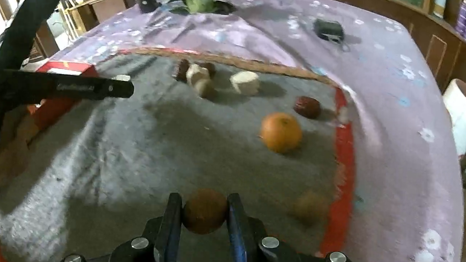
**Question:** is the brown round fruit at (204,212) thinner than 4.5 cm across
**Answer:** Yes

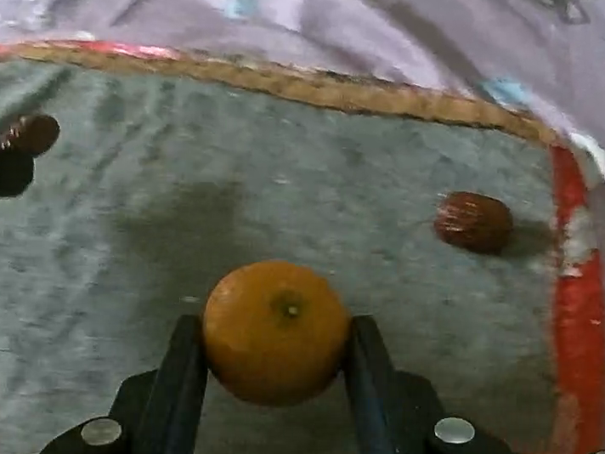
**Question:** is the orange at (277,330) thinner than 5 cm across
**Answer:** Yes

